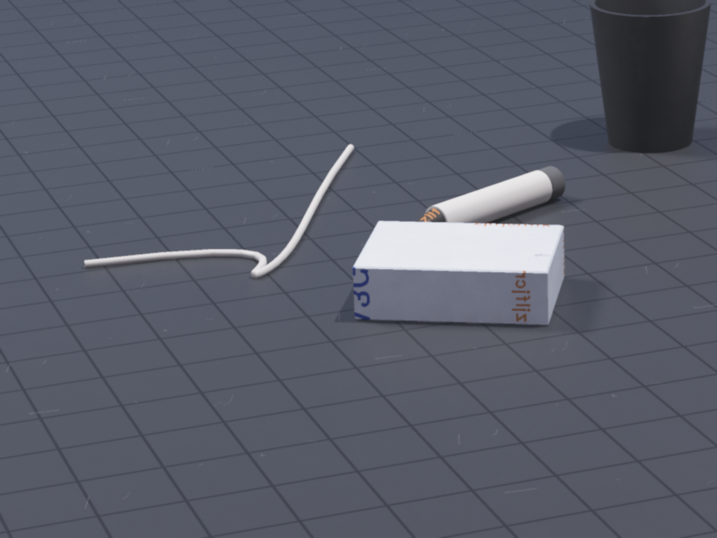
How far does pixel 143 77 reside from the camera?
5.633 ft

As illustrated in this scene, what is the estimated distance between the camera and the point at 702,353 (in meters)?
1.208

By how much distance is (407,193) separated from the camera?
1.456 meters

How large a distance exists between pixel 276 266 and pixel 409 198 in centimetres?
13.2

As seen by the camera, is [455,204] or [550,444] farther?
[455,204]

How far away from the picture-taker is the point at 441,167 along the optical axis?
1.502 m

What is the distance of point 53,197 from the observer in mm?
1474

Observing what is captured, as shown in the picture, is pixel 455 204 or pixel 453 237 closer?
pixel 453 237

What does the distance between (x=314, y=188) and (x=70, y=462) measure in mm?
391

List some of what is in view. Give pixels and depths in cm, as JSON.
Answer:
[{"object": "marker", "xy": [500, 199], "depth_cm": 139.7}, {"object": "cup", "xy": [650, 70], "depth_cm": 148.8}]

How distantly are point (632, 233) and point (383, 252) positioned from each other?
0.551 ft

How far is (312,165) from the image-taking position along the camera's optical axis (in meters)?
1.514

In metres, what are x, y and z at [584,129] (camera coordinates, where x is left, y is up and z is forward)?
(-0.137, 0.084, 1.563)

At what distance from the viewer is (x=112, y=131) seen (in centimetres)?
159.7

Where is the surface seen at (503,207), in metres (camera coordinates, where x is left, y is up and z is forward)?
(-0.078, 0.033, 1.398)

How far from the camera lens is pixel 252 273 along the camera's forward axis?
4.364ft

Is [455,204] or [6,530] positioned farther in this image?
[455,204]

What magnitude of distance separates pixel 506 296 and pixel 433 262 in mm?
40
